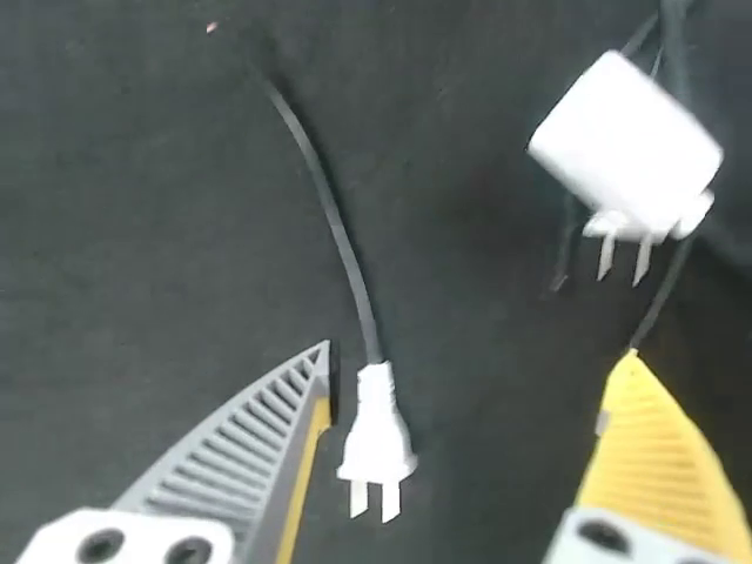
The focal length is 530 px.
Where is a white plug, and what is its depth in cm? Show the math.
Pixel: (380, 457)
Endpoints: (347, 435), (412, 449)
Apparent size = √((412 − 347)² + (449 − 435)²) = 66 px
Actual size ≈ 2.5 cm
Depth = focal length × actual size ÷ apparent size = 530 × 2.5 ÷ 66 = 20.1 cm
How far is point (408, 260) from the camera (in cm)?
19.5
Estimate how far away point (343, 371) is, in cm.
20.0
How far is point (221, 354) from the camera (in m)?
0.200
